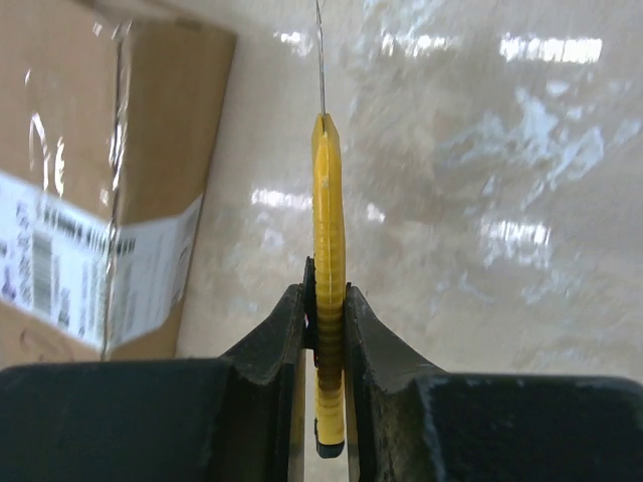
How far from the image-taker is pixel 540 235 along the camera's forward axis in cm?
18.4

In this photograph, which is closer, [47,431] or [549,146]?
[47,431]

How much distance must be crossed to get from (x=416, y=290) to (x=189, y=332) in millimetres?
161

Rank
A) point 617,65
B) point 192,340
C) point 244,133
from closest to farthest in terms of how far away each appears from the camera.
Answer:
point 617,65 < point 244,133 < point 192,340

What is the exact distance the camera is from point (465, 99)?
0.559ft

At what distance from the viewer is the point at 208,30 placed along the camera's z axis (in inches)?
6.67

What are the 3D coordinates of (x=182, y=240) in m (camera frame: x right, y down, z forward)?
(-0.083, -0.004, 0.223)

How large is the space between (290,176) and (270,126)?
0.027m

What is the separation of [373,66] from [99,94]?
0.367ft

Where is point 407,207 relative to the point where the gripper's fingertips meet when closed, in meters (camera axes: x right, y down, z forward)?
(0.040, -0.038, 0.047)

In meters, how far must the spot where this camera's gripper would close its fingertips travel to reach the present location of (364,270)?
0.071

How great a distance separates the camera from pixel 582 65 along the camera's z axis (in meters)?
0.154

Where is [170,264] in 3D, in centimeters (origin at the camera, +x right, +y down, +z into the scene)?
(-8.8, 1.0, 21.9)

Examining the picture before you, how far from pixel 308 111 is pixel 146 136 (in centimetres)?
7.5

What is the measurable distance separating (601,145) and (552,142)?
19 millimetres

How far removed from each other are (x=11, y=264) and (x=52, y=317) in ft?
0.105

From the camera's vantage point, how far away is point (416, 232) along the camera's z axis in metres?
0.200

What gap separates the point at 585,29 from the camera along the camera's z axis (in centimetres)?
15.0

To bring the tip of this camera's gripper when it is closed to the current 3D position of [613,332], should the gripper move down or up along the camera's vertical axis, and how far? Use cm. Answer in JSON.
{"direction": "down", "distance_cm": 2.4}

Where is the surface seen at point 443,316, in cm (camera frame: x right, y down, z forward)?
(6.2, 3.8, 21.4)

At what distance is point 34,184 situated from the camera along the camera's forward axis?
0.552 feet

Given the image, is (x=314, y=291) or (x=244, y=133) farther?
(x=244, y=133)

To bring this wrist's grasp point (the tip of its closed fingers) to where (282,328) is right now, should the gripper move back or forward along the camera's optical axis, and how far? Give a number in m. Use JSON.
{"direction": "back", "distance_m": 0.049}

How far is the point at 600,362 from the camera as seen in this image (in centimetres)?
19.8

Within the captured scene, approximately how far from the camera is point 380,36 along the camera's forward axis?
17.0 centimetres

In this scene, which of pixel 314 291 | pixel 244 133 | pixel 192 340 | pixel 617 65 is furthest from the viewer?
pixel 192 340

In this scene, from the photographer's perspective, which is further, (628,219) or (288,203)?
(288,203)
